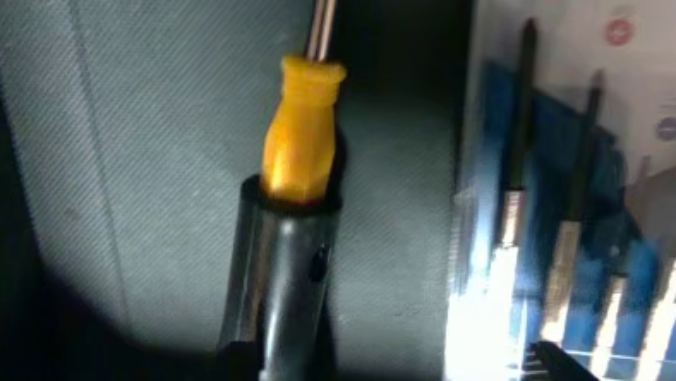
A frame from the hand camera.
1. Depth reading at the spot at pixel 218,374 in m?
0.082 m
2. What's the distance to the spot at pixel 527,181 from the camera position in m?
0.095 m
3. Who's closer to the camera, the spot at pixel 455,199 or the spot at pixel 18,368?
the spot at pixel 455,199
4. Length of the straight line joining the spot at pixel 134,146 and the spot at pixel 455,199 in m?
0.064 m
